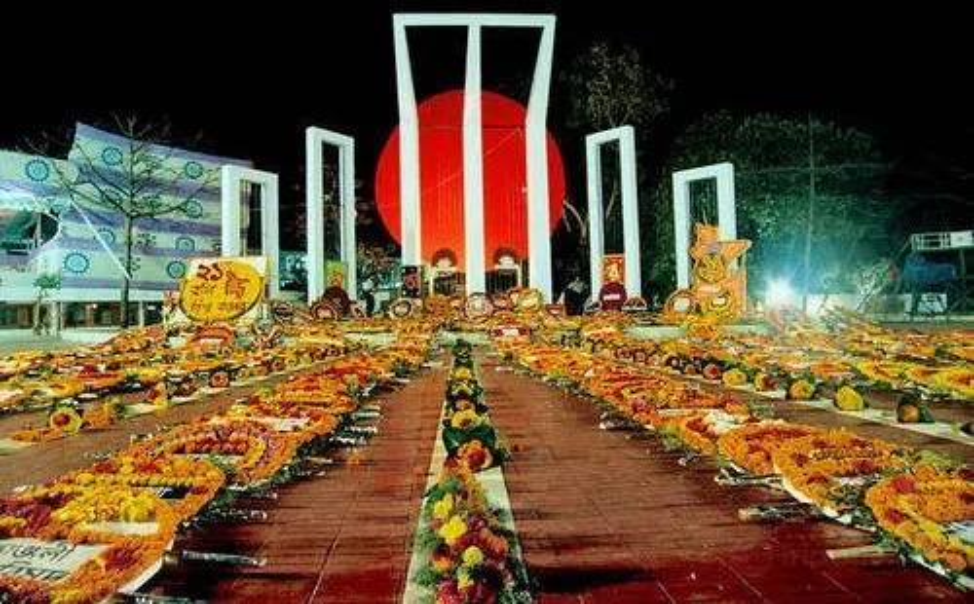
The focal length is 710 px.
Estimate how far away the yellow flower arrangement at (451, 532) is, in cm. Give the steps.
Edges: (441, 538), (464, 517)
Actual size ≈ 12.1 cm
Apparent size = √((464 - 441)² + (538 - 517)²) = 31 px
Depth = focal length × actual size / apparent size = 710 × 12.1 / 31 = 277.1 cm
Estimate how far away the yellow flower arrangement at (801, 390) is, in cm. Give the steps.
Edges: (786, 390), (816, 390)
Actual size ≈ 32.0 cm
Apparent size = 816 - 786 = 30 px
Depth = focal length × actual size / apparent size = 710 × 32.0 / 30 = 757.3 cm
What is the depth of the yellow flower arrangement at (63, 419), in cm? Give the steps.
Edges: (47, 420), (82, 420)
Actual size ≈ 31.3 cm
Apparent size = 82 - 47 = 35 px
Depth = focal length × actual size / apparent size = 710 × 31.3 / 35 = 634.9 cm
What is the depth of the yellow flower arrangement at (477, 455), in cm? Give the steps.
Edges: (462, 443), (490, 467)
Actual size ≈ 24.7 cm
Apparent size = √((490 - 462)² + (467 - 443)²) = 37 px
Depth = focal length × actual size / apparent size = 710 × 24.7 / 37 = 474.0 cm
